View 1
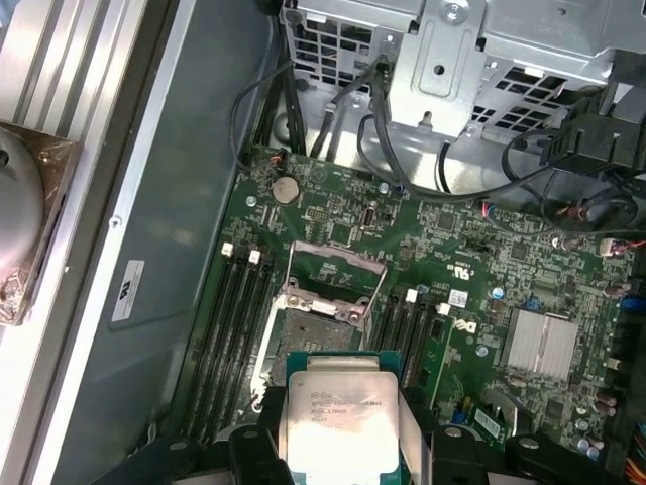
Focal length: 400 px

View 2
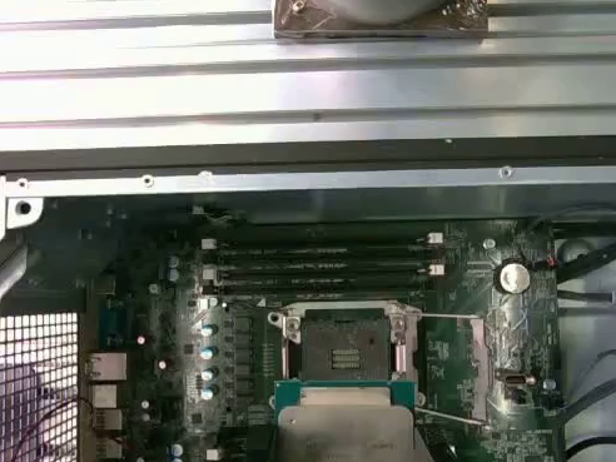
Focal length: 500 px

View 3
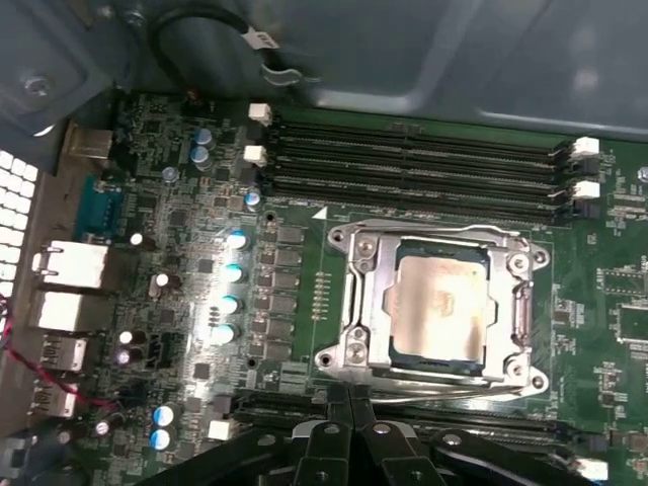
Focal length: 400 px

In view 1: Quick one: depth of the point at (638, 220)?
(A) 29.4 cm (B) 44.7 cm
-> A
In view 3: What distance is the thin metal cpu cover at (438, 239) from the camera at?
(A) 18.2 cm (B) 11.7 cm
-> A
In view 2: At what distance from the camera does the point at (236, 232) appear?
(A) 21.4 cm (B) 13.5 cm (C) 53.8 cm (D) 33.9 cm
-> D
